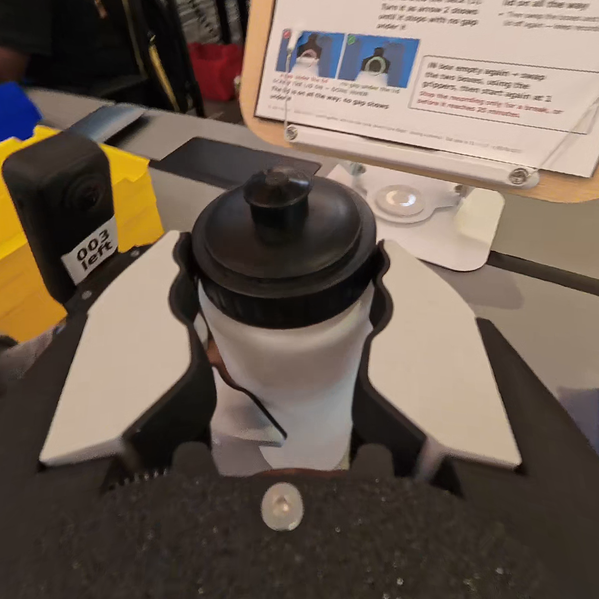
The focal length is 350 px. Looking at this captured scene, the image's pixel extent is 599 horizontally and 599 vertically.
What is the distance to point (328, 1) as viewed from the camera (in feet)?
0.909

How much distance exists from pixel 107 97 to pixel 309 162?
87.1 cm

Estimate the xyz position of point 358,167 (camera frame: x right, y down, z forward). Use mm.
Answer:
(78, -183, 456)

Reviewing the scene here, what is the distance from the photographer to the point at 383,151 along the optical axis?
283mm

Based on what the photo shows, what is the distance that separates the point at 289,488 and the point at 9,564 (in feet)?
0.126

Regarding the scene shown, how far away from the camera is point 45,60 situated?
2.871ft

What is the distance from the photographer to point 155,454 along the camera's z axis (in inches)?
2.66

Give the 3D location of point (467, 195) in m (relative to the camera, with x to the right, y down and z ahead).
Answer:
(0.195, -0.125, 0.402)

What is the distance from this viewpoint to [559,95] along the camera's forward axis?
0.242m

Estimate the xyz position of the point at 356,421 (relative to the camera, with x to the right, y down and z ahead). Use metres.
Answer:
(0.012, 0.026, 0.081)

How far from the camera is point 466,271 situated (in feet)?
1.216

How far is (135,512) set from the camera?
0.051 m

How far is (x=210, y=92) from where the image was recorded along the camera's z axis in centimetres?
232.4

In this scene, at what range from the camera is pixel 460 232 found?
404 millimetres

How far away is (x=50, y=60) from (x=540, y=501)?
1307 mm
